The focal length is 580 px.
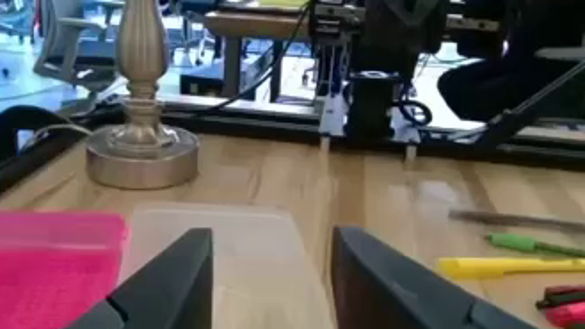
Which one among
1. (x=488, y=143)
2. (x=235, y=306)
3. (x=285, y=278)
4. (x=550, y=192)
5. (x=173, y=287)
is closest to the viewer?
(x=173, y=287)

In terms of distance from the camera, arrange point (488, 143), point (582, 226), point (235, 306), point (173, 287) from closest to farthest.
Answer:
point (173, 287) → point (235, 306) → point (582, 226) → point (488, 143)

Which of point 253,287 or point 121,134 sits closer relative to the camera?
point 253,287

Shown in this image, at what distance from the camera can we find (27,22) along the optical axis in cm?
420.6

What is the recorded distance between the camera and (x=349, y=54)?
724 mm

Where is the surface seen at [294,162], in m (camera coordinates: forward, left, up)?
(0.691, 0.000, 0.002)

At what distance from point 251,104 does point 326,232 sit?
373mm

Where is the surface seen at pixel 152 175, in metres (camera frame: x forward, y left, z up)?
(0.589, 0.147, -0.011)

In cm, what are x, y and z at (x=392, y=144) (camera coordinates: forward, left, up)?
(75.0, -12.3, 2.5)

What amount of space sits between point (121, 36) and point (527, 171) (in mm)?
499

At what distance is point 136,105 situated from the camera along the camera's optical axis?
2.002 ft

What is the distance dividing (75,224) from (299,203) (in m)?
0.224

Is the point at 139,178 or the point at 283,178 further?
the point at 283,178

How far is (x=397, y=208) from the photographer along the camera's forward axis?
23.37 inches

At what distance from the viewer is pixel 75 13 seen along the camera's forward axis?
3064mm

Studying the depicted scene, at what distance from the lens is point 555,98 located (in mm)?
703

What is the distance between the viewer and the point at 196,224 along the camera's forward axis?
0.472 meters

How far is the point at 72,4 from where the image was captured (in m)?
3.049

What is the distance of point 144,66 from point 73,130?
158 millimetres

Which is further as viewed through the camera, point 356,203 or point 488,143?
point 488,143

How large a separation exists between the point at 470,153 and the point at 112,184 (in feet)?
1.437

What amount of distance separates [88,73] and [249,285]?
2972mm

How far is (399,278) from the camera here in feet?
0.275
